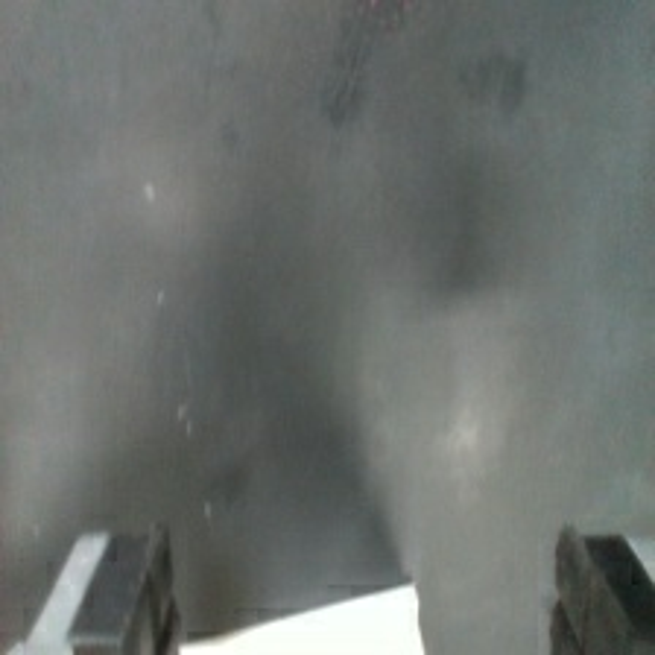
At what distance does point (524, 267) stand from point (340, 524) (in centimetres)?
5.6

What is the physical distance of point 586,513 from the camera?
0.126 metres

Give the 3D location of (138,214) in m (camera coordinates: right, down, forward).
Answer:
(-0.039, -0.012, 0.093)

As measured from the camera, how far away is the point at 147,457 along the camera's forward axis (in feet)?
0.345

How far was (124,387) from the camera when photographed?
0.101 m

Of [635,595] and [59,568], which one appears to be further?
[59,568]

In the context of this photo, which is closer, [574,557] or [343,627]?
[574,557]

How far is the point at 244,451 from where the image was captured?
4.25 inches

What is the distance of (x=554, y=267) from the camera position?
10.8 centimetres

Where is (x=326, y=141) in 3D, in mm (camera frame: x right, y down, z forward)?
(-1, -21, 95)

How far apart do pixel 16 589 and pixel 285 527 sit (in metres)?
0.063

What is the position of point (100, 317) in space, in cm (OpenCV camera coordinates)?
(-4.8, -0.1, 9.7)

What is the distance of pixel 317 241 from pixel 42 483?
0.068 meters

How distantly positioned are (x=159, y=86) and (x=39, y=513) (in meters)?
0.062

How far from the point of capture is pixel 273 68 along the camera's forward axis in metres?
0.090

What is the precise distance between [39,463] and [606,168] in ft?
0.432

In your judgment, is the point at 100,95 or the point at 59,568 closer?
the point at 100,95

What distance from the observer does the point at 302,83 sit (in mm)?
92

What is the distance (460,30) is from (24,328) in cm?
9.5

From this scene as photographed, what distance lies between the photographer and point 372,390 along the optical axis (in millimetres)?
109

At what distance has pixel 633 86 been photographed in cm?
10.1

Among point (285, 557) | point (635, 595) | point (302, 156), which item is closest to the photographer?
point (635, 595)

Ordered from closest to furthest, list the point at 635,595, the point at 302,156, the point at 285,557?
the point at 635,595
the point at 302,156
the point at 285,557
